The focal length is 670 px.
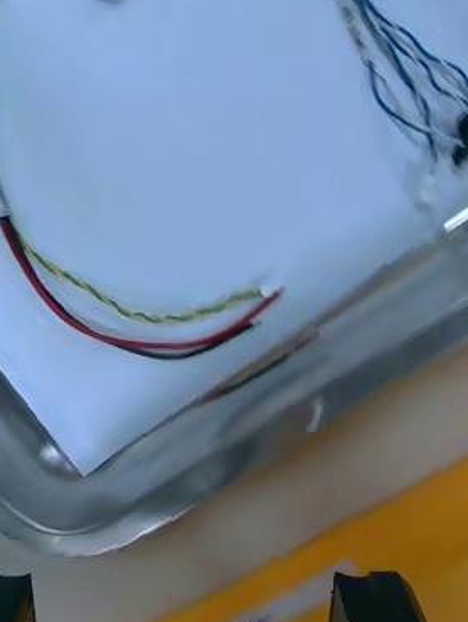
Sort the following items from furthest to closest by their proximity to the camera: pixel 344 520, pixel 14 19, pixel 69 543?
pixel 344 520 → pixel 69 543 → pixel 14 19

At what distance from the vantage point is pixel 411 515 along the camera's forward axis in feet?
0.73

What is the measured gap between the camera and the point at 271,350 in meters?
0.23

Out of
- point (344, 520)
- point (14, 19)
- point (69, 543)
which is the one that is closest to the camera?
point (14, 19)

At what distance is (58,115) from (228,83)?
56mm

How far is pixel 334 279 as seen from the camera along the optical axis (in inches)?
8.62

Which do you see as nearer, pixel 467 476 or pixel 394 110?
pixel 394 110

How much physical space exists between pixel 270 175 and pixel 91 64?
0.07 metres

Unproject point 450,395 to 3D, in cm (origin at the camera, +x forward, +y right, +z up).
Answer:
(23.2, 7.3, -2.8)

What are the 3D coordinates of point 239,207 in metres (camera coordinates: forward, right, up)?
(0.214, 0.002, 0.034)

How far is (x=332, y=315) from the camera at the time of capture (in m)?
0.22

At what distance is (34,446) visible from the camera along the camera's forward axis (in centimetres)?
24.1

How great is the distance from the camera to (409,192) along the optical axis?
0.21 metres

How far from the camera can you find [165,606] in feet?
0.88

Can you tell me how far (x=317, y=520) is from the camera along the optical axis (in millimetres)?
250

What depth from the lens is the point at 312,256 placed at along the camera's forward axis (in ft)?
0.71

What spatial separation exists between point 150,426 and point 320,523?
7.2 cm

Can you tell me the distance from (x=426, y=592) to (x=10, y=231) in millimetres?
168

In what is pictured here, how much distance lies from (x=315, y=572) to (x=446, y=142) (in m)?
0.14

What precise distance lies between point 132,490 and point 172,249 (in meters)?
0.08

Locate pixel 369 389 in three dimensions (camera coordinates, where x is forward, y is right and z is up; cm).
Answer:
(19.9, 3.9, -2.3)

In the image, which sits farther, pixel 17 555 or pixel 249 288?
pixel 17 555
